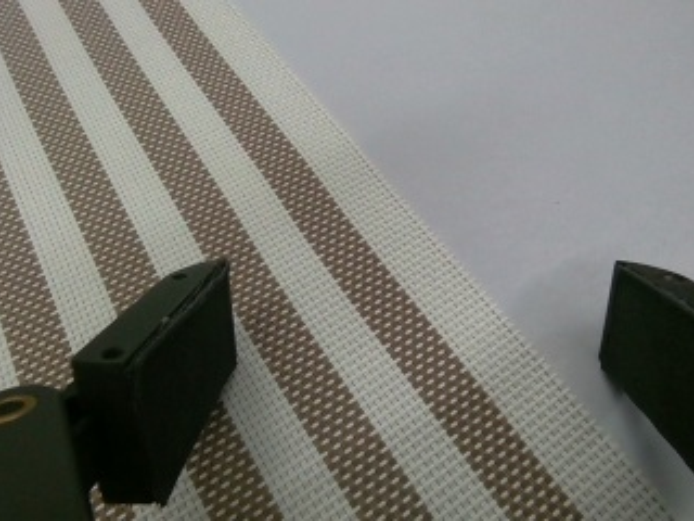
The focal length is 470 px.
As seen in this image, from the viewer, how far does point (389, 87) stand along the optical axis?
0.453ft

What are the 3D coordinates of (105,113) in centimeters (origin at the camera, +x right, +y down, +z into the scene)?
(-7.0, -4.2, 14.0)

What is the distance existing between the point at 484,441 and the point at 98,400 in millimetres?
68

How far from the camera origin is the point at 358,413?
3.75 inches

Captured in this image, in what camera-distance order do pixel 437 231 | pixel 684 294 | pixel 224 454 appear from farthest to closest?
pixel 437 231
pixel 224 454
pixel 684 294

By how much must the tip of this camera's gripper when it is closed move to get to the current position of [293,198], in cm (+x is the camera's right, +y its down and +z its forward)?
(-3.0, -2.3, 0.9)

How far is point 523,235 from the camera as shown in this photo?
0.368 ft

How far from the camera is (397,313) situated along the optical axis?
105 millimetres

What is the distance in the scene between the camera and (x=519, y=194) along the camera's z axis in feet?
0.387

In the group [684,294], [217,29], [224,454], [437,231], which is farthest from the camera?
[217,29]

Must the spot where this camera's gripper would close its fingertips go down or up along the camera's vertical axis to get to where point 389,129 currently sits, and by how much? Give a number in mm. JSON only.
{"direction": "up", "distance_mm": 44}

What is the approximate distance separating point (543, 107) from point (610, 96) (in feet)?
0.068

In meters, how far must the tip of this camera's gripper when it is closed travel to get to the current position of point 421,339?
0.015

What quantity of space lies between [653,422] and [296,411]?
0.065 metres

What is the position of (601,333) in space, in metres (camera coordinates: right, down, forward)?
(0.056, 0.016, 0.100)

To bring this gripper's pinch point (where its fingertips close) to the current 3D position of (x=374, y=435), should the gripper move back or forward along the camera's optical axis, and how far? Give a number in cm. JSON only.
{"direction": "back", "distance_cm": 2.0}

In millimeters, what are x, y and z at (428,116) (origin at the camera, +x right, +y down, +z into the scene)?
(23, -41, 132)

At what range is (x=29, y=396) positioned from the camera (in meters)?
0.063

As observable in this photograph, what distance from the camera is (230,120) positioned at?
136 millimetres

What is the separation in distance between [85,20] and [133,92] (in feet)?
0.137

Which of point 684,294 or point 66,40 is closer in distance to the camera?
point 684,294

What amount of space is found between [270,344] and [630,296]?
2.81 inches

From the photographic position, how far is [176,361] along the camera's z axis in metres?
0.070

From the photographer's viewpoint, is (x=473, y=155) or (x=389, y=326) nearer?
(x=389, y=326)

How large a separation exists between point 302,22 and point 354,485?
0.137 meters

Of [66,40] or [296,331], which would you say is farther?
[66,40]

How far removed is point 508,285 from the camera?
107 millimetres
